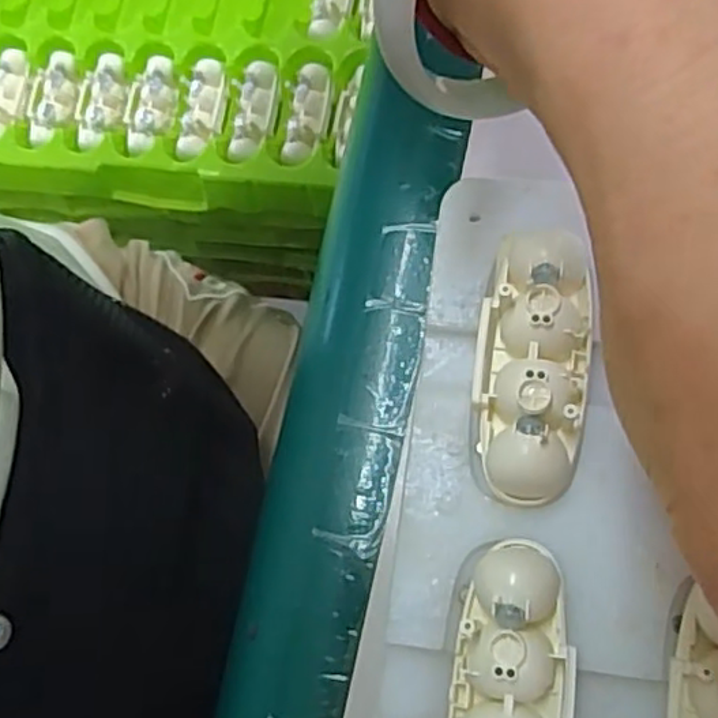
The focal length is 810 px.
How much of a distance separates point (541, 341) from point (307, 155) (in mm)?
287

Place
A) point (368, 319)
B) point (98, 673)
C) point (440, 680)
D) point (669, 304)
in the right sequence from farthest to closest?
point (98, 673) > point (368, 319) > point (440, 680) > point (669, 304)

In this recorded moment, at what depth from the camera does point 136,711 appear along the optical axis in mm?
322

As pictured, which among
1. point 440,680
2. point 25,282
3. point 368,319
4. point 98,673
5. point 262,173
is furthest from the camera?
point 262,173

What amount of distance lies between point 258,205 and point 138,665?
242mm

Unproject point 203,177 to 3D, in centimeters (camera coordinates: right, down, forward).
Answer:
(-8.2, -9.6, 44.2)

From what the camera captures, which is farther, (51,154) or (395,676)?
(51,154)

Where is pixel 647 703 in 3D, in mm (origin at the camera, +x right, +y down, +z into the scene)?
(61, 73, 163)

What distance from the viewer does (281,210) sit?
45.0 cm

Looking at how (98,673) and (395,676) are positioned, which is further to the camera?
(98,673)

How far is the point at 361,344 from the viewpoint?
0.221 metres

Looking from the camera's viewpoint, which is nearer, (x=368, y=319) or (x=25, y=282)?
(x=368, y=319)

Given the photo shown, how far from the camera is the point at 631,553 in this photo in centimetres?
17.0

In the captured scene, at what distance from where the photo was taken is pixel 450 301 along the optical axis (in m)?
0.196

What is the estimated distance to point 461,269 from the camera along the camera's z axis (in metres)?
0.198

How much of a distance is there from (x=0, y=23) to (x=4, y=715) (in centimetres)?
39.5

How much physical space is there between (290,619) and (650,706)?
8.8 centimetres

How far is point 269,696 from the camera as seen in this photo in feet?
0.642

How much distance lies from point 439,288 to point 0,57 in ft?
1.352

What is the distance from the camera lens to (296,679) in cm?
19.5

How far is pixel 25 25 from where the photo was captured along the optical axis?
1.652ft

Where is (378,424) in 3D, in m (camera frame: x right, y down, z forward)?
(0.005, 0.017, 0.209)

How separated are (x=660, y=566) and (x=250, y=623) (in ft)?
0.337
